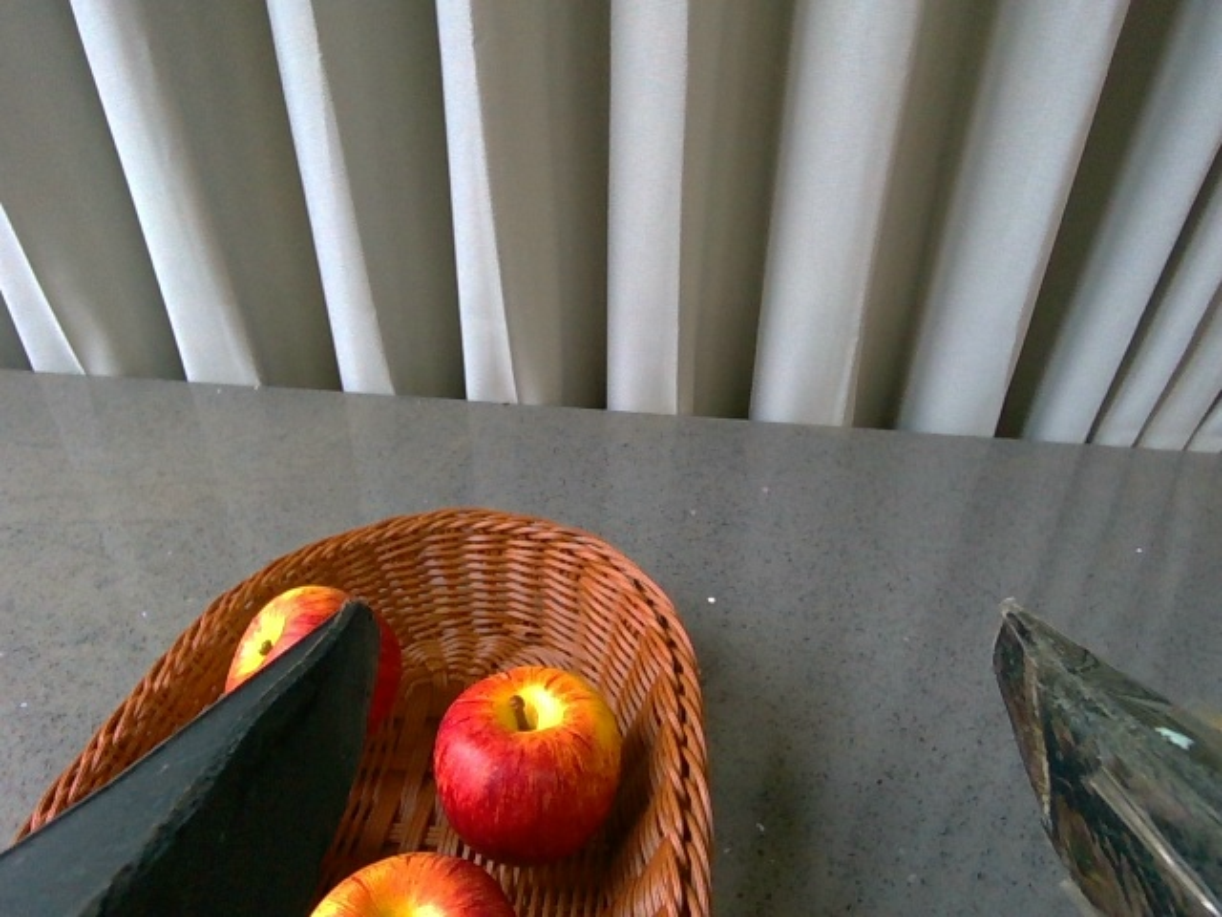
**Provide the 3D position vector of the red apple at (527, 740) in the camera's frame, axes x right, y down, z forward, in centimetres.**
(-3.0, 10.0, 27.9)

